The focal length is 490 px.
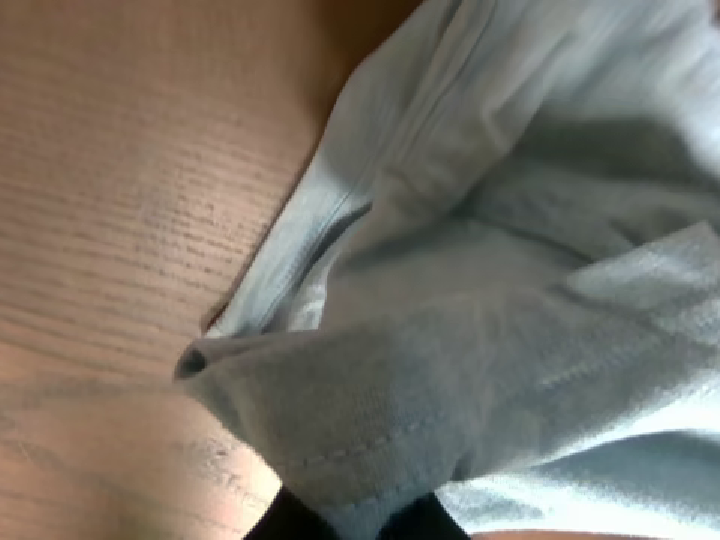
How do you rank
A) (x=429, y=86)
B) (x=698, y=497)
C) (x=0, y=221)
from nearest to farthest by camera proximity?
(x=429, y=86), (x=0, y=221), (x=698, y=497)

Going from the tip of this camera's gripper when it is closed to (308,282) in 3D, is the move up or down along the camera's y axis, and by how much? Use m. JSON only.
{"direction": "up", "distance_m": 0.029}

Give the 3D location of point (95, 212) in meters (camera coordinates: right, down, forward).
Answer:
(-0.088, -0.019, 0.160)

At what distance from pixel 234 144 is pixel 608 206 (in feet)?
0.392

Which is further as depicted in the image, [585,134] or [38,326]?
[38,326]

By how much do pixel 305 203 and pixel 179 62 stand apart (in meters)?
0.056

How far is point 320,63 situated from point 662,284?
12.8 centimetres

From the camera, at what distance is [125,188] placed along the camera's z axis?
0.157m

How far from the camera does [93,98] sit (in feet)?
0.476

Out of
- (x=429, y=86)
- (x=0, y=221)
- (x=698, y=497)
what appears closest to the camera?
(x=429, y=86)

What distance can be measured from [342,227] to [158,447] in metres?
0.126

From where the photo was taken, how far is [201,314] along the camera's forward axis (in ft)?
0.582

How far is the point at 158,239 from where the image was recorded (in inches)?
6.47

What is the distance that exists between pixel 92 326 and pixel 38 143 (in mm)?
66

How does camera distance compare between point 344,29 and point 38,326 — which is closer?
point 344,29

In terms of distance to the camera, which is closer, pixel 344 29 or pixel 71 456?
pixel 344 29

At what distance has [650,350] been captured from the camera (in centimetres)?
16.0

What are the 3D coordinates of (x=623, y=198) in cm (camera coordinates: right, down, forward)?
(8.3, -2.2, 15.3)

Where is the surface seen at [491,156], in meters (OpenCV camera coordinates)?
(0.039, -0.034, 0.147)

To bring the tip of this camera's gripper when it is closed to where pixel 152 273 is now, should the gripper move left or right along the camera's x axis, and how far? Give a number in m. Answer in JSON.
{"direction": "left", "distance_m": 0.071}

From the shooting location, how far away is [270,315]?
17.6 centimetres

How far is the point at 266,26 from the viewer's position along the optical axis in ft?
0.459

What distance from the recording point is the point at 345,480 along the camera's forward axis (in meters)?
0.067

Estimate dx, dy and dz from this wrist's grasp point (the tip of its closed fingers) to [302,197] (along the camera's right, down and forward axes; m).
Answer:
(-0.017, -0.058, 0.064)

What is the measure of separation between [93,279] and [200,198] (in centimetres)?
5.0

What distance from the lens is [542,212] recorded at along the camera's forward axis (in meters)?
0.155

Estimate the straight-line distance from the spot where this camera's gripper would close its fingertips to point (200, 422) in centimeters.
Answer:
12.4
